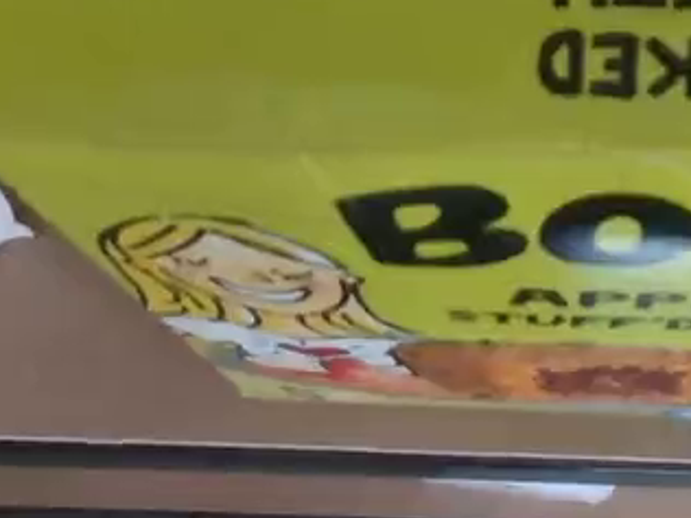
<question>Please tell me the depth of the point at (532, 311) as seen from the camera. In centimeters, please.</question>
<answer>Roughly 18 centimeters.</answer>
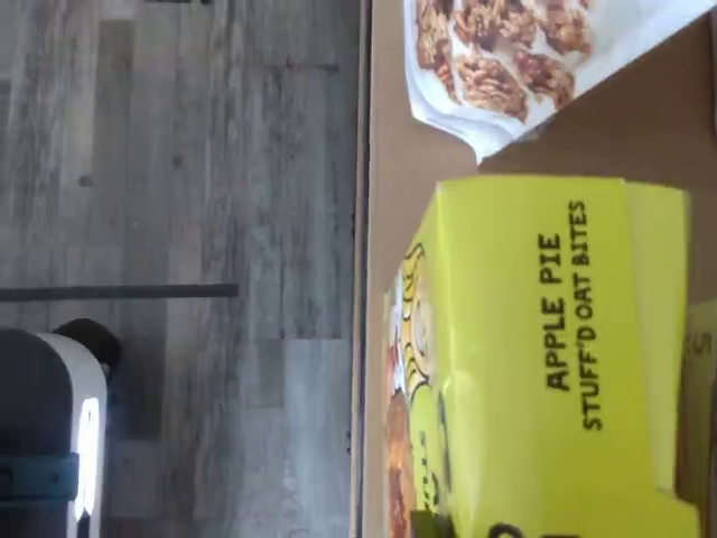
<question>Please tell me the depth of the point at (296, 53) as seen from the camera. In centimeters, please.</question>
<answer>Roughly 105 centimeters.</answer>
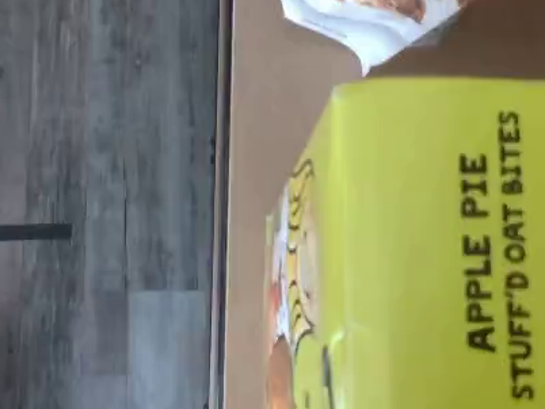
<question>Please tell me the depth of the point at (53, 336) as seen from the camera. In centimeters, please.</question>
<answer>Roughly 95 centimeters.</answer>
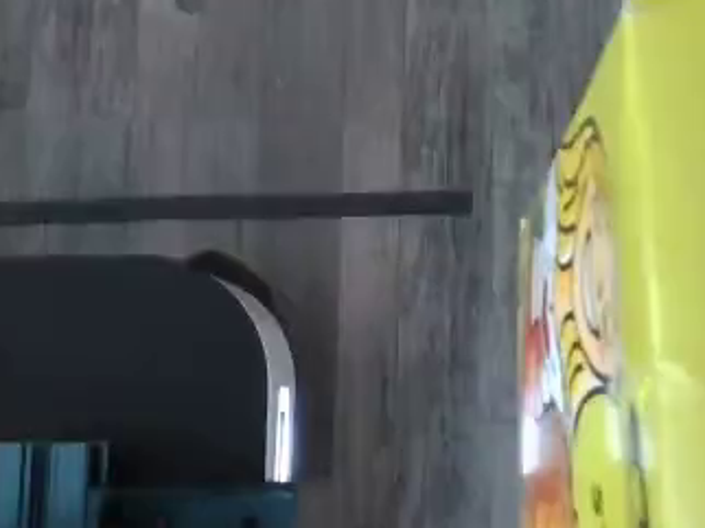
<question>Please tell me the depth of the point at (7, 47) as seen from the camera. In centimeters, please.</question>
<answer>Roughly 108 centimeters.</answer>
